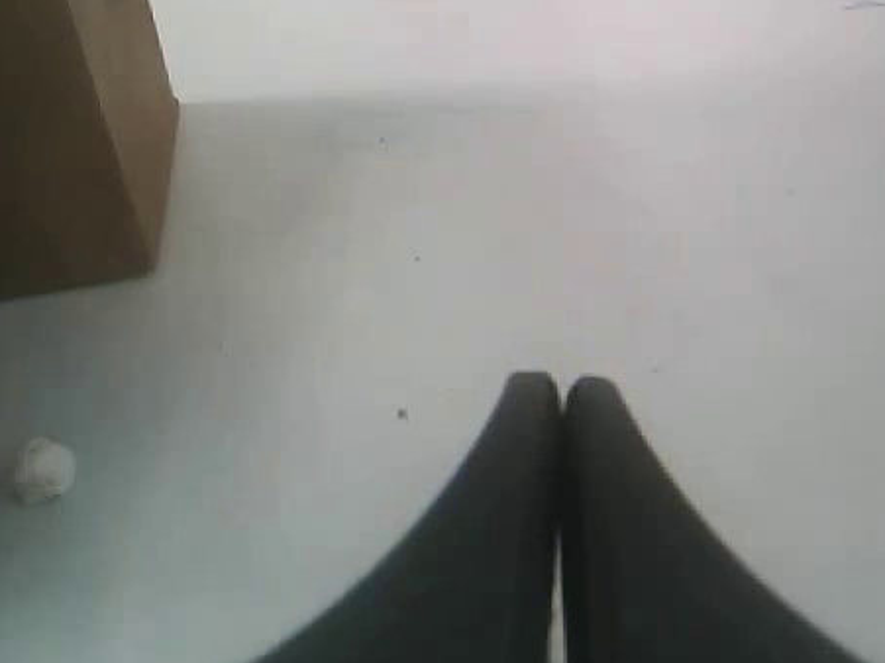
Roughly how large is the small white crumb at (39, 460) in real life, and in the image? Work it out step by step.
Actual size ≈ 2.0 cm
Edge pixels: (32, 439), (52, 497)
Size in pixels = sqrt((52 - 32)^2 + (497 - 439)^2) = 61 px
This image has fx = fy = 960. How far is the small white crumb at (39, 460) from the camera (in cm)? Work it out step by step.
Depth = focal length * actual size / size in pixels = 960 * 2.0 / 61 = 31.5 cm
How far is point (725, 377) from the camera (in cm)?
35.2
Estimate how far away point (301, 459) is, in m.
0.32
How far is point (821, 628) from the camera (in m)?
0.28
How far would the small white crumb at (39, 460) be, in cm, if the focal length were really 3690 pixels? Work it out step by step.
Depth = focal length * actual size / size in pixels = 3690 * 2.0 / 61 = 121.0 cm
